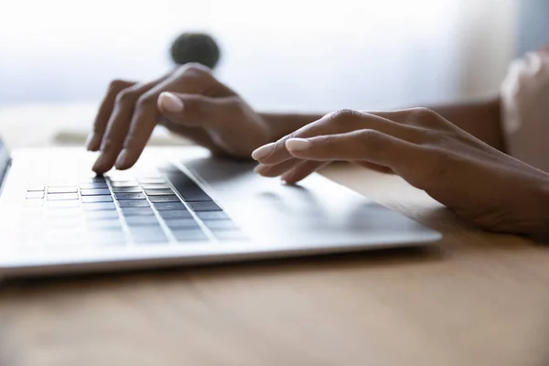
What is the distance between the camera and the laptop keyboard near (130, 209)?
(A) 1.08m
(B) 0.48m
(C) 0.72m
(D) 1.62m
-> C
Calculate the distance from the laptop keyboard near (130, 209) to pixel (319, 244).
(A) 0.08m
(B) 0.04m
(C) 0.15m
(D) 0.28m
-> C
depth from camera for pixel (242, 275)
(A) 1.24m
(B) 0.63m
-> B
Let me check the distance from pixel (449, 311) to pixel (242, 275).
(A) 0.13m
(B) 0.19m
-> A
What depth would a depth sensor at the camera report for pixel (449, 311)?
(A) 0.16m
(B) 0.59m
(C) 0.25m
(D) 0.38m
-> B
